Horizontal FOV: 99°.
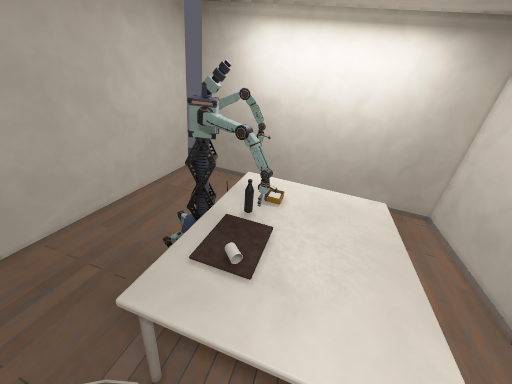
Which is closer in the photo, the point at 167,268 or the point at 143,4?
the point at 167,268

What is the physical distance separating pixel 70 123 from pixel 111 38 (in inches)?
40.49

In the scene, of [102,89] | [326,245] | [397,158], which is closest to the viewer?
[326,245]

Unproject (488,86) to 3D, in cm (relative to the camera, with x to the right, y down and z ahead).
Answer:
(274.1, -124.4, 259.4)

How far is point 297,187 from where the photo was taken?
217.0 centimetres

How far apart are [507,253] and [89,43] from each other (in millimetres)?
4442

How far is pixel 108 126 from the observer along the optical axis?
8.458ft

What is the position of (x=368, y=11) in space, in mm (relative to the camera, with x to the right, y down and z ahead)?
(1356, -2176, 2653)

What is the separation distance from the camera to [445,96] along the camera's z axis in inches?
108.32

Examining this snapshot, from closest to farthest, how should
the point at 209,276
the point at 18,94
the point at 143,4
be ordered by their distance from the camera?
the point at 209,276, the point at 18,94, the point at 143,4

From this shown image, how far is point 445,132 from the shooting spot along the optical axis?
2.899m

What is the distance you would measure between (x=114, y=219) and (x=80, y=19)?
2.005 metres

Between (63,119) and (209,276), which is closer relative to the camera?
(209,276)

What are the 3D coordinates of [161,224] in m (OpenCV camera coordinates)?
(-1.117, 0.384, 2.602)

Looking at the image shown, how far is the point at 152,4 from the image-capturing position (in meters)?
2.743

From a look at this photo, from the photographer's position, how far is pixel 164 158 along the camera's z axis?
144.10 inches

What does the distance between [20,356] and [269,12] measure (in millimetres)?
4111

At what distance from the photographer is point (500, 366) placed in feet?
5.275

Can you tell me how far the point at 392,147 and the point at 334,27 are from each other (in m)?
1.783

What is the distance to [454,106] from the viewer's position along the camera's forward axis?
276.4 cm

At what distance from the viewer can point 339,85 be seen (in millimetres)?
3053

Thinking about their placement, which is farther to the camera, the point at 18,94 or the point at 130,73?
the point at 130,73

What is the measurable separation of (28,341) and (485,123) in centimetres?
482.2
